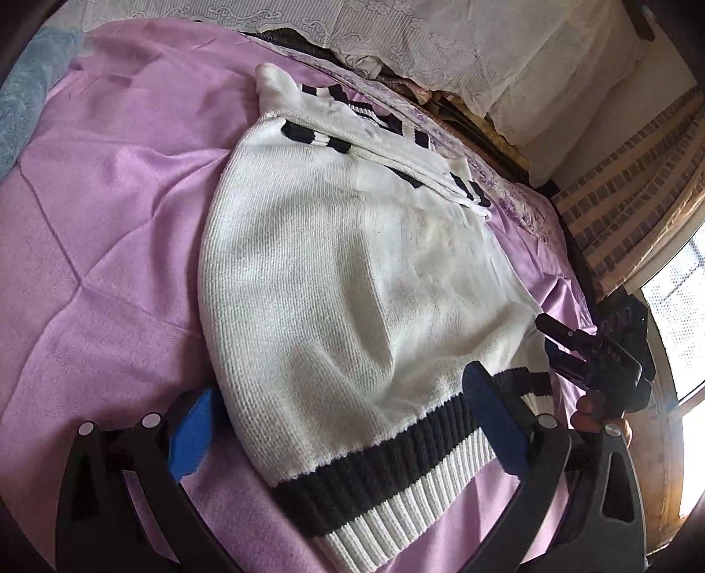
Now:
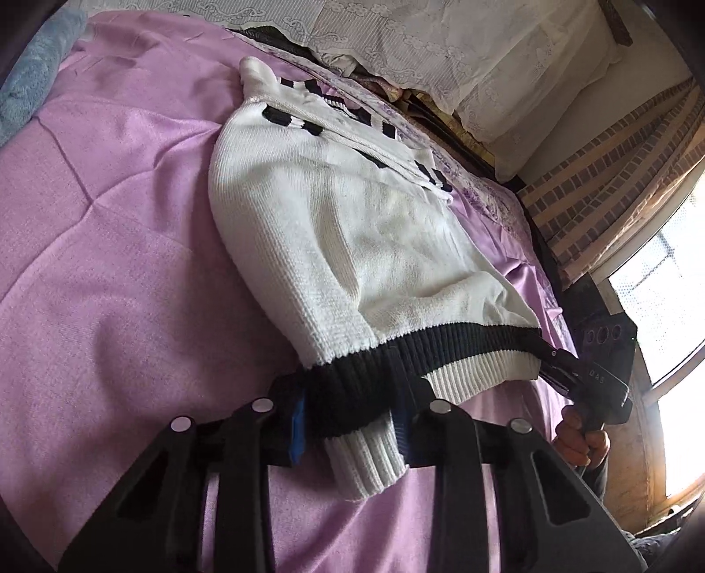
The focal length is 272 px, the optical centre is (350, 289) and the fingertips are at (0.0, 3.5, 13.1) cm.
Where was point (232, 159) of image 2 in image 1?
[244, 195]
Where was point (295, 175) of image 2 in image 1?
[319, 210]
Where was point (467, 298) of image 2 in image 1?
[509, 346]
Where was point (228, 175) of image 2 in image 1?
[238, 218]
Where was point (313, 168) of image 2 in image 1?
[339, 199]
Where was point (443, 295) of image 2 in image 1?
[485, 347]
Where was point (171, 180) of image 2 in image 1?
[171, 234]
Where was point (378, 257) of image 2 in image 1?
[416, 315]
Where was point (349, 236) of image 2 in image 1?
[383, 289]
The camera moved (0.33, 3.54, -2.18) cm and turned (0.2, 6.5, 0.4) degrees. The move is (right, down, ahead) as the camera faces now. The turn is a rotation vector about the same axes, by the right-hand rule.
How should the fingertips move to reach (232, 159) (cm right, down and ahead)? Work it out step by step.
In image 1: (244, 195)
Lens distortion: too large to triangulate
Depth by eye ≈ 14.6 cm
Right of the camera ≈ -7.5 cm
Down from the camera ≈ -8.2 cm
Offset = (right, down, depth) - fingertips = (-7.5, -8.2, 14.6) - (0.0, 3.5, 13.1) = (-7.5, -11.7, 1.5) cm
Would closing now pinch that exact spot? no
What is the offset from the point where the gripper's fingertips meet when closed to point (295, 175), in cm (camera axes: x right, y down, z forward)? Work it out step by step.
In image 1: (319, 210)
Lens distortion: too large to triangulate
Depth by eye ≈ 17.3 cm
Right of the camera ≈ -3.8 cm
Down from the camera ≈ -7.8 cm
Offset = (right, down, depth) - fingertips = (-3.8, -7.8, 17.3) - (0.0, 3.5, 13.1) = (-3.8, -11.3, 4.2) cm
Would closing now pinch that exact spot? no
